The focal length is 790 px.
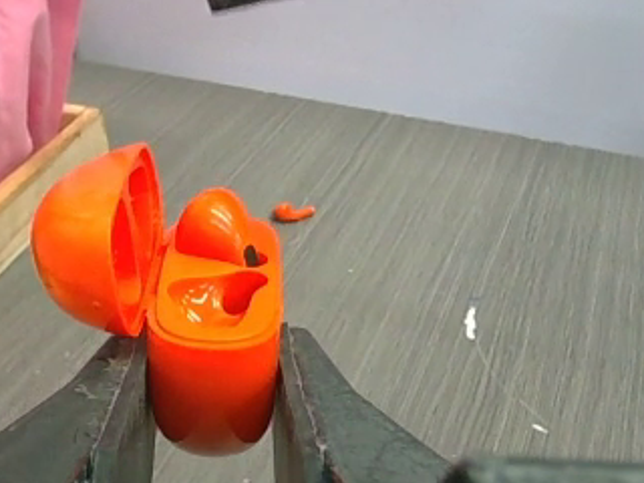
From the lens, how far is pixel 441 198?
0.648m

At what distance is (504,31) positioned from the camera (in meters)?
0.757

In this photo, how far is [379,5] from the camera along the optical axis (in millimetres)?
780

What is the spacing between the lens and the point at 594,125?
2.555ft

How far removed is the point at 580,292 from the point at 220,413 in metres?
0.475

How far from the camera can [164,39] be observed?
87.8 centimetres

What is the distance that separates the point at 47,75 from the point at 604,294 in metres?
0.431

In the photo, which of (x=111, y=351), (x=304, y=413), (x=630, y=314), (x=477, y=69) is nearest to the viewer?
(x=304, y=413)

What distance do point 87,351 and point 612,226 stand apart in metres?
0.397

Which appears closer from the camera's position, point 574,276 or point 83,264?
point 83,264

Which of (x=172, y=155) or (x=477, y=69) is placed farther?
(x=477, y=69)

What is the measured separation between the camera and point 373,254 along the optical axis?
58.0 centimetres

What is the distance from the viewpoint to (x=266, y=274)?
0.130 m

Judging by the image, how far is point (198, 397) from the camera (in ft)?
0.378

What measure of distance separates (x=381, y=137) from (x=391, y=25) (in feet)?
0.419

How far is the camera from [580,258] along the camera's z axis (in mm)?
585

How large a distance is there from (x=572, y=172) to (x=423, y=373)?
0.292 m

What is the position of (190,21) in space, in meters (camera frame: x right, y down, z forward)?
(-0.145, -0.242, 0.855)

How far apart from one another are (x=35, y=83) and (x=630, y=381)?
454 millimetres

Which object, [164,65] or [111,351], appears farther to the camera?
[164,65]

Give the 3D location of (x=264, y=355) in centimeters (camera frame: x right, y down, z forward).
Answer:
(-0.9, 1.7, 11.6)

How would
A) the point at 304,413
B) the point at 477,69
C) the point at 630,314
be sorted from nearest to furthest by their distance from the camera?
the point at 304,413 < the point at 630,314 < the point at 477,69

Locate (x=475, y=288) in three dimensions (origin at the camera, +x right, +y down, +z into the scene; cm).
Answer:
(10.2, 3.2, 55.1)
